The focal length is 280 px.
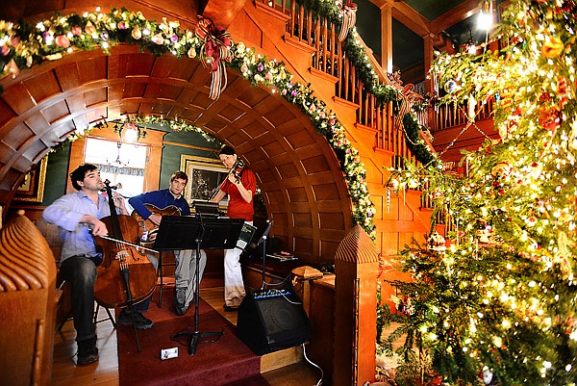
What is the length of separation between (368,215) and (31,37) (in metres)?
3.39

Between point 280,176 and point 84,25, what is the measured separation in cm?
294

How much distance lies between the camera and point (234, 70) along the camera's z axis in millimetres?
2814

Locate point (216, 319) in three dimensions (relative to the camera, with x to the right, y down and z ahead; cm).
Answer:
(-81, 142, 319)

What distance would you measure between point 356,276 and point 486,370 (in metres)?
0.84

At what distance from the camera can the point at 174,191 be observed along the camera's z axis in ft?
12.1

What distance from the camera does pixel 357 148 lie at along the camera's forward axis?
3639 mm

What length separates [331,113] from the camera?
3.41 meters

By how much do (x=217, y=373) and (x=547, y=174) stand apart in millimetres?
2590

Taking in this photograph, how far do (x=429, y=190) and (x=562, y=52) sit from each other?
3.49 feet

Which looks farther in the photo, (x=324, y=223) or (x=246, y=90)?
(x=324, y=223)

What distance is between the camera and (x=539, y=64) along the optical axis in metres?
1.50

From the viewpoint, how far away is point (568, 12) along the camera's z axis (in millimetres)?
1387

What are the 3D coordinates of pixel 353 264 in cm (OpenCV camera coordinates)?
(46, 51, 201)

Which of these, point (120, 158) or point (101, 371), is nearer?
point (101, 371)

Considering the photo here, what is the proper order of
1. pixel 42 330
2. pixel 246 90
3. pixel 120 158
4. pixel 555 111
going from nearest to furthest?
pixel 42 330
pixel 555 111
pixel 246 90
pixel 120 158

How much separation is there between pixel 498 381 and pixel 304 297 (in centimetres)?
163

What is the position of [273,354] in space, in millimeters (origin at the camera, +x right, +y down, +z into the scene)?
(-134, 1455, 2547)

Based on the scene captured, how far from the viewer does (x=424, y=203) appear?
4.31 metres

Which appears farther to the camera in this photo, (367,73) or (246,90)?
(367,73)

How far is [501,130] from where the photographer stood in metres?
2.19

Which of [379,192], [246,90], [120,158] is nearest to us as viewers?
[246,90]

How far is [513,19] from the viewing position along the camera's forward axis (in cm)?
170
